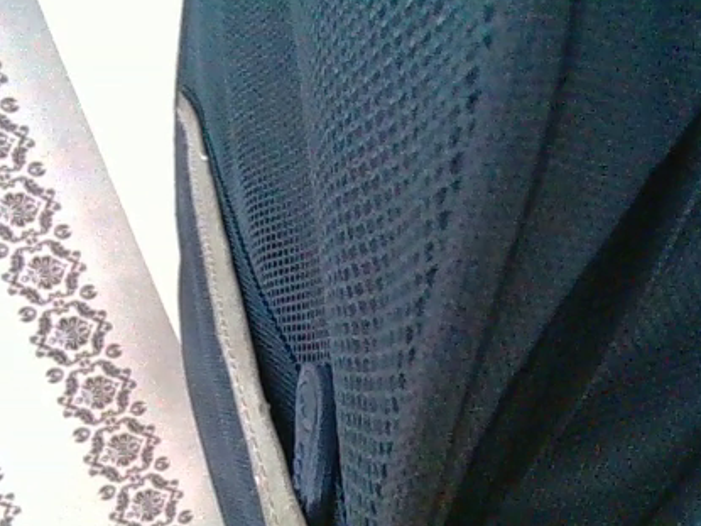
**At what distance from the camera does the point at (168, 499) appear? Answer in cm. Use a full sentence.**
From the lens, the point at (168, 499) is about 62.8 cm away.

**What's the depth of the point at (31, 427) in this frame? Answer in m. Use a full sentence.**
Measured from the camera, the point at (31, 427) is 0.576 m away.

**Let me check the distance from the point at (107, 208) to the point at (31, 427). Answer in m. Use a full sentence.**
A string stretched from the point at (107, 208) to the point at (31, 427) would measure 0.210 m.

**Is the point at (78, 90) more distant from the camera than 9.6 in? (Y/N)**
Y

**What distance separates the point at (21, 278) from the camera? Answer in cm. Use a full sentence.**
Relative to the camera, the point at (21, 278) sits at a depth of 59.1 cm.

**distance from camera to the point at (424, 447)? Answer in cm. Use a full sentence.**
In this image, the depth of the point at (424, 447) is roughly 6.3 cm.

